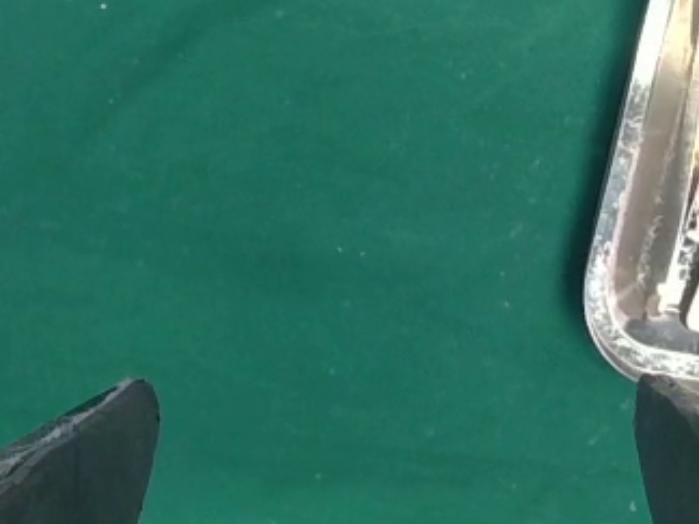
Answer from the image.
**Report the depth value at the point at x=490, y=309.
[A] 0.250 meters
[B] 0.481 meters**
[A] 0.250 meters

**How far is the point at x=410, y=361 from where the picture was taken?
[A] 0.530 meters
[B] 0.253 meters
[C] 0.366 meters**
[B] 0.253 meters

**please estimate depth for the point at x=279, y=14
[A] 0.126 meters
[B] 0.226 meters**
[B] 0.226 meters

**Work out how far the point at x=20, y=331 is from the camera's viewpoint.
[A] 0.897 meters
[B] 0.375 meters
[C] 0.580 meters
[D] 0.243 meters**
[D] 0.243 meters

**Compute the depth of the point at x=158, y=87 in camera coordinates.
[A] 0.388 meters
[B] 0.135 meters
[C] 0.229 meters
[D] 0.657 meters**
[C] 0.229 meters

**Estimate depth: the point at x=594, y=201.
[A] 0.150 meters
[B] 0.245 meters
[C] 0.653 meters
[D] 0.400 meters**
[B] 0.245 meters

**Quick one: depth of the point at x=18, y=46?
[A] 0.108 meters
[B] 0.469 meters
[C] 0.976 meters
[D] 0.225 meters**
[D] 0.225 meters

**If you measured straight from the point at x=594, y=201 to the point at x=20, y=331 with a ruler, what would you get?
[A] 0.052 meters
[B] 0.167 meters
[C] 0.093 meters
[D] 0.029 meters**
[B] 0.167 meters

